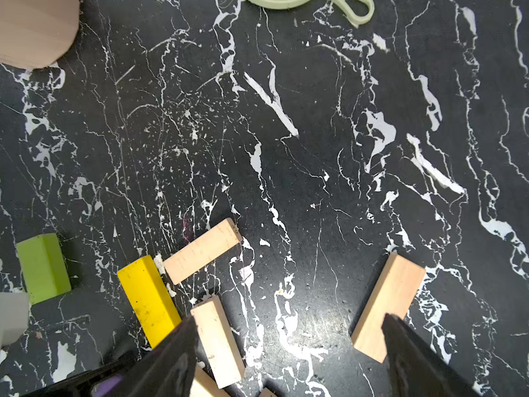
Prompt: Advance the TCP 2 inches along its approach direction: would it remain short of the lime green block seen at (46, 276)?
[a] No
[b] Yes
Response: [b]

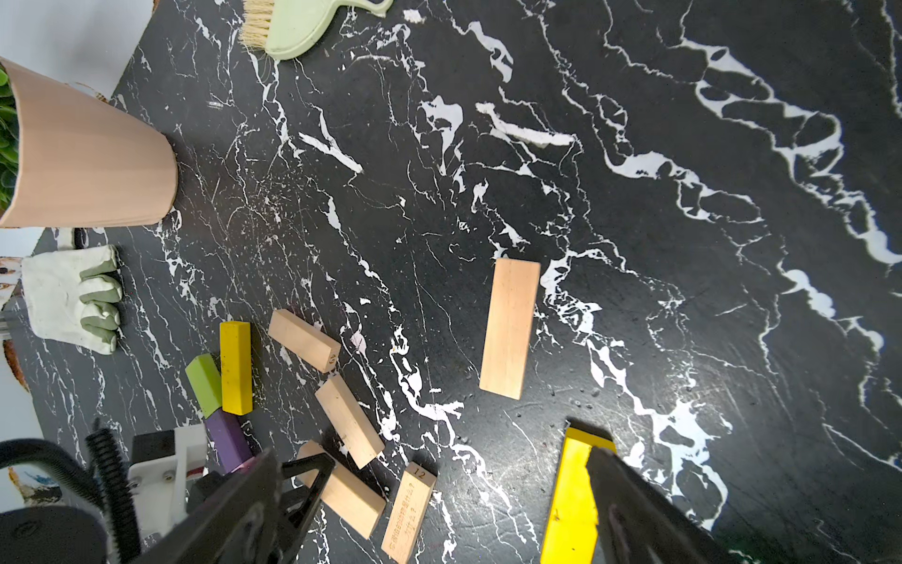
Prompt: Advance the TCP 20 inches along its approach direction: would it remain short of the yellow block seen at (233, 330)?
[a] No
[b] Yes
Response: [a]

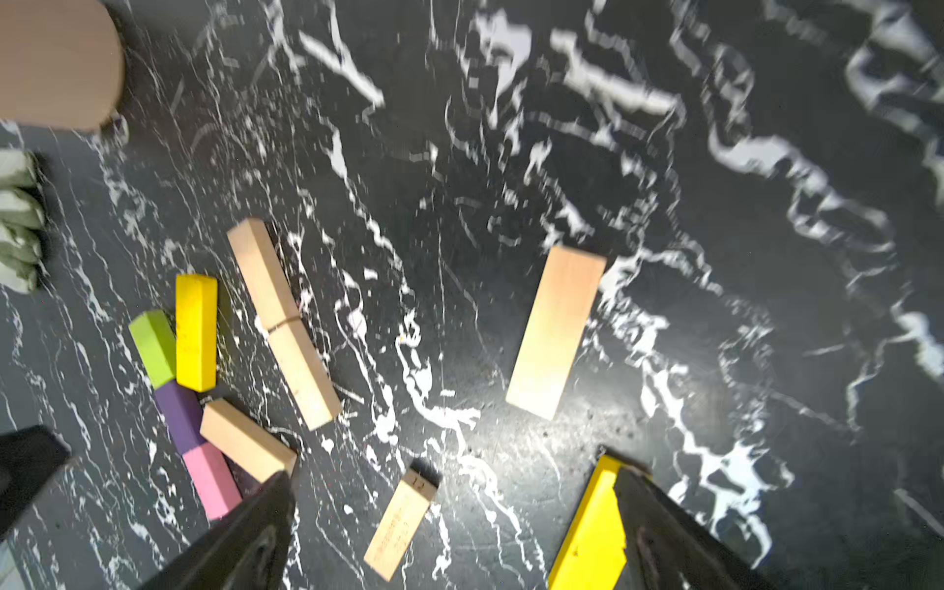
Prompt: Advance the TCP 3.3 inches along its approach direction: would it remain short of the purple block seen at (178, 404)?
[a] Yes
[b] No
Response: [a]

